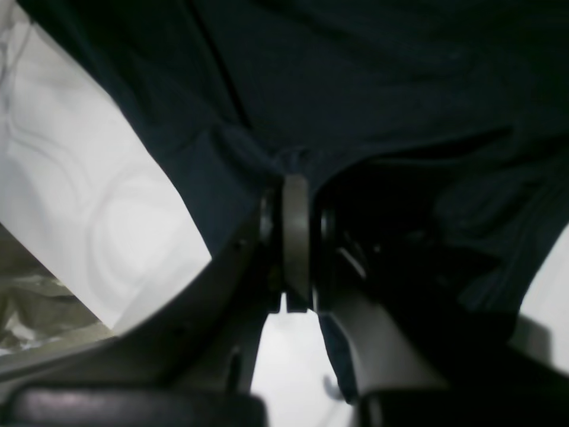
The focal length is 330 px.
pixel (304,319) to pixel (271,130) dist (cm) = 16.4
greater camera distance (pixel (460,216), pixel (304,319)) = pixel (304,319)
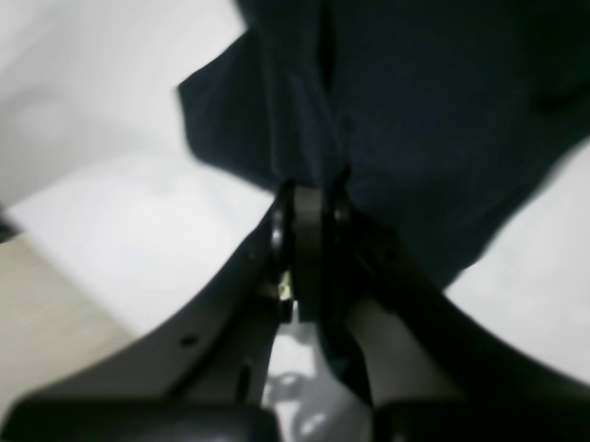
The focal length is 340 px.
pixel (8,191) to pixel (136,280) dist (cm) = 12.0
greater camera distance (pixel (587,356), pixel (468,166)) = pixel (587,356)
